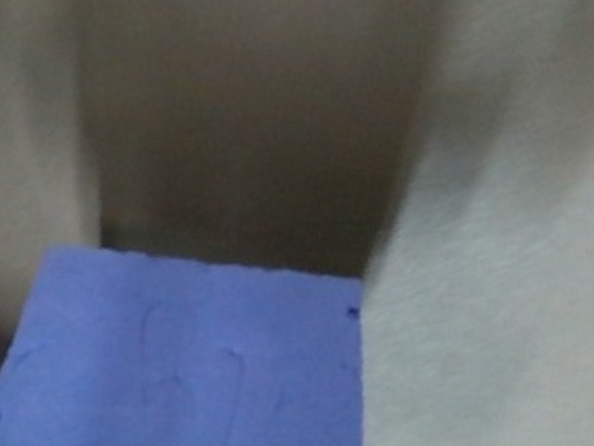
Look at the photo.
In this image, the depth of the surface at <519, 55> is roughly 148 millimetres.
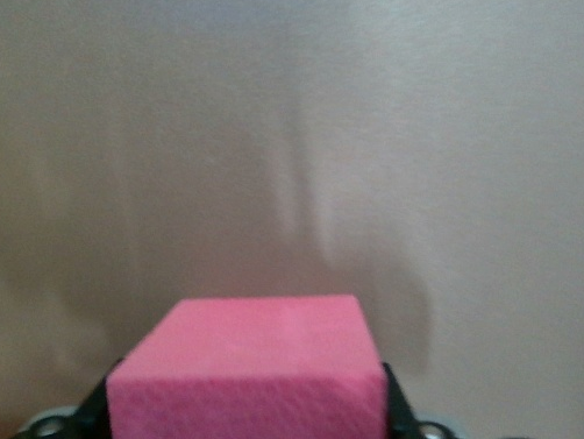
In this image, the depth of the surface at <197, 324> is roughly 133 millimetres.
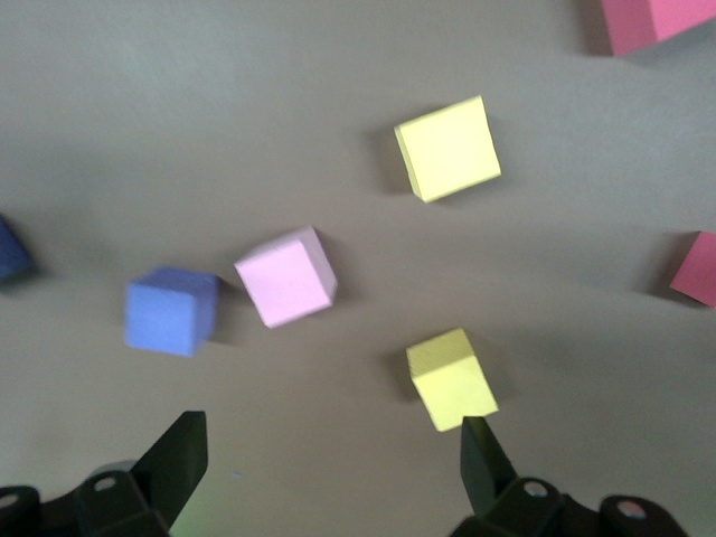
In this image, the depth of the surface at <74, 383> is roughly 466 millimetres.
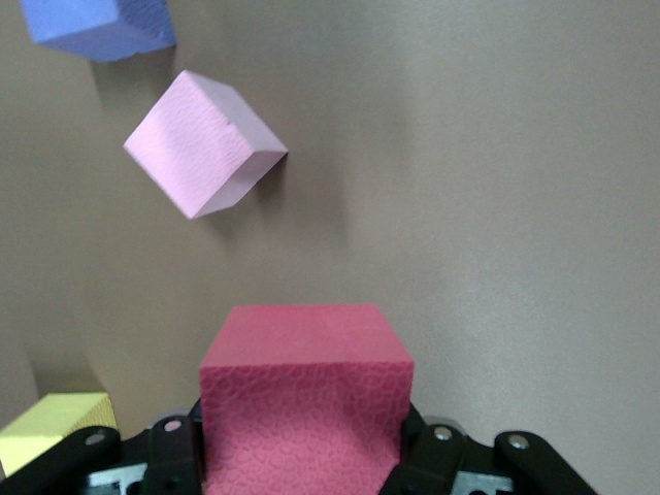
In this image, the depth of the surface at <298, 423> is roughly 111 millimetres.
